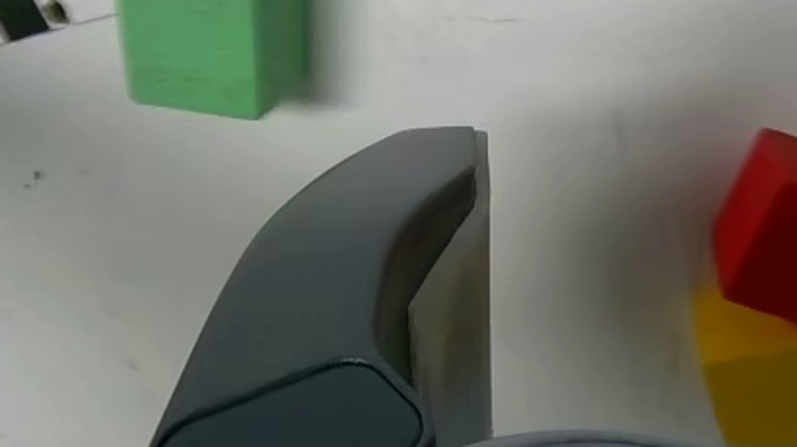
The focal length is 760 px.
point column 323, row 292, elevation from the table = 16.0 centimeters
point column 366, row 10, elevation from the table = 0.0 centimeters
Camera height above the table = 22.8 centimeters
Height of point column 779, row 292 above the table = 3.5 centimeters
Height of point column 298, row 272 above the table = 15.7 centimeters
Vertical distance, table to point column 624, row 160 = 0.0 centimeters
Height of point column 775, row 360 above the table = 3.2 centimeters
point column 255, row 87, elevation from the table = 4.0 centimeters
